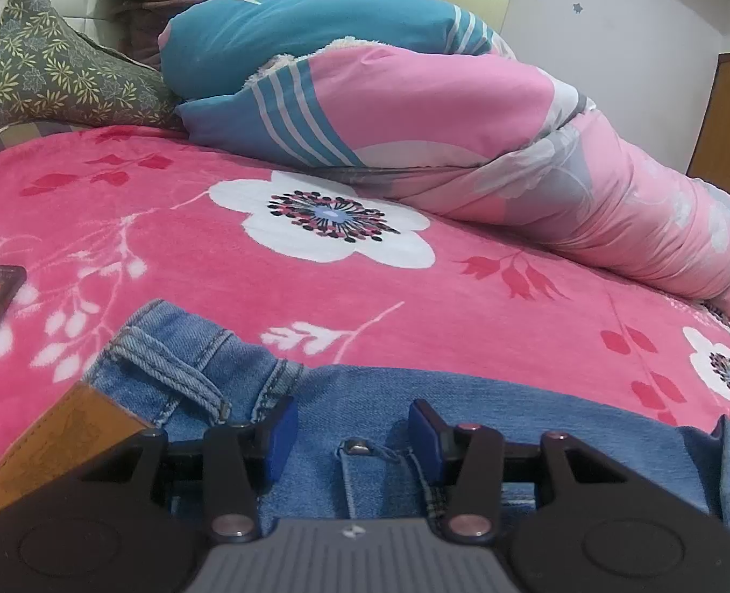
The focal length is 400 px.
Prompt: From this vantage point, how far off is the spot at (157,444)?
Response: The camera is 7.8 centimetres from the spot at (157,444).

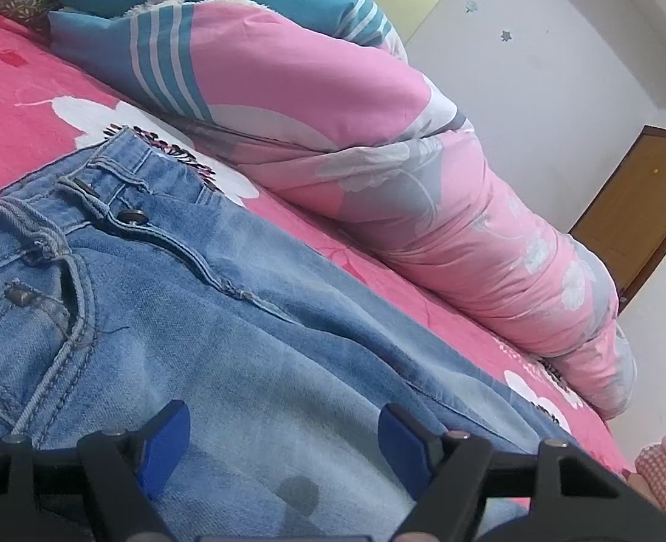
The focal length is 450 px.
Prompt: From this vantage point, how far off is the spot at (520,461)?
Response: The camera is 8.6 centimetres from the spot at (520,461).

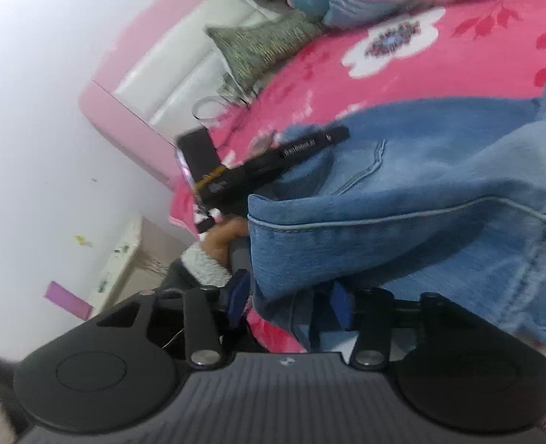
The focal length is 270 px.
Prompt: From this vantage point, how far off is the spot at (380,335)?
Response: The camera is 6.5 centimetres from the spot at (380,335).

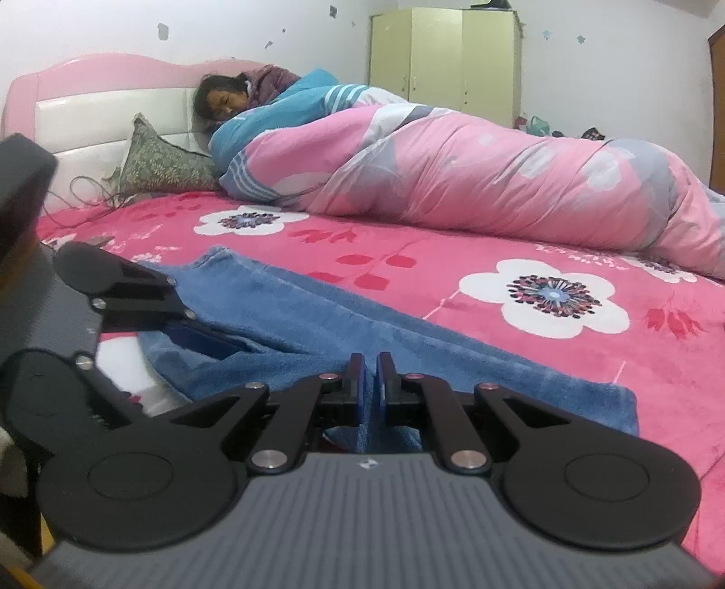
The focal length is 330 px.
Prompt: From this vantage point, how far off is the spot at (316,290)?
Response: The camera is 33.5 centimetres from the spot at (316,290).

